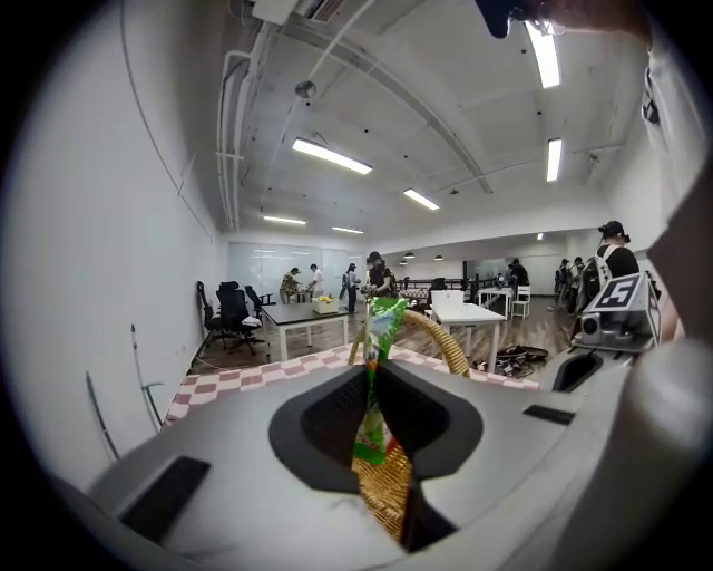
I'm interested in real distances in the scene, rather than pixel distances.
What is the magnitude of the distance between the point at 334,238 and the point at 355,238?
0.78 metres

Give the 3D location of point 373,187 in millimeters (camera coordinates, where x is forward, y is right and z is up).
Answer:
(4078, 119, 2411)

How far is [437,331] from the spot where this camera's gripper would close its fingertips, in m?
0.06

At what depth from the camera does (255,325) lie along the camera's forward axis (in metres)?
2.24

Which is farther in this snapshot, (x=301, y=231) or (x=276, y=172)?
(x=301, y=231)

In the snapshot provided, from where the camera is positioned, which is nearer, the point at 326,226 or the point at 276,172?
the point at 276,172

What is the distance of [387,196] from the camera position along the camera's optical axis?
450.8 cm

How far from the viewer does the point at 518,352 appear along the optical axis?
1669 mm

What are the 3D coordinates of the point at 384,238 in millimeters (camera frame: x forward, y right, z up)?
(5712, 547, 1451)

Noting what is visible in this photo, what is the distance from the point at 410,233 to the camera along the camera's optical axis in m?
5.22

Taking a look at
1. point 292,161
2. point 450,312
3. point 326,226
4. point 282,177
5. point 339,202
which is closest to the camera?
point 450,312

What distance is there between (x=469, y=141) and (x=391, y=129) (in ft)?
4.32

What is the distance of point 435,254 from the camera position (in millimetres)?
5152

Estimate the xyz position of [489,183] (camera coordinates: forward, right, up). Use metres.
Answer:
(3.219, 2.913, 2.337)

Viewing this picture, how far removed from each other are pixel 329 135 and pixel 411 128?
4.487 ft

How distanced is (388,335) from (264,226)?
5.87 meters

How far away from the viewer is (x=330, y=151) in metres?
1.81

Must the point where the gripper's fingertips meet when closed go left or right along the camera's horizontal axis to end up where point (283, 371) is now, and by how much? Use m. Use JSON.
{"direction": "left", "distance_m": 0.360}

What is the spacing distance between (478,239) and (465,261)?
95.1 centimetres

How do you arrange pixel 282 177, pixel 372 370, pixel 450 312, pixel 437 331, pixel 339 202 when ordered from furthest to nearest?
1. pixel 339 202
2. pixel 282 177
3. pixel 450 312
4. pixel 437 331
5. pixel 372 370

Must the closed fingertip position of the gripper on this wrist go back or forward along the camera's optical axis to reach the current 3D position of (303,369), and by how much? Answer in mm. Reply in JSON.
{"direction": "forward", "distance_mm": 517}

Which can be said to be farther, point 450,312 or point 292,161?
point 292,161

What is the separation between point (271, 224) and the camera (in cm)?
476.4

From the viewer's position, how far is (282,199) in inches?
176.87

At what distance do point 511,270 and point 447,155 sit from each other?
3.93 meters

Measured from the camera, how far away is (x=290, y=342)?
8.409ft

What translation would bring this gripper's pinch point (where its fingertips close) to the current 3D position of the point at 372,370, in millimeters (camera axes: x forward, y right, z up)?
(-7, -6, -7)
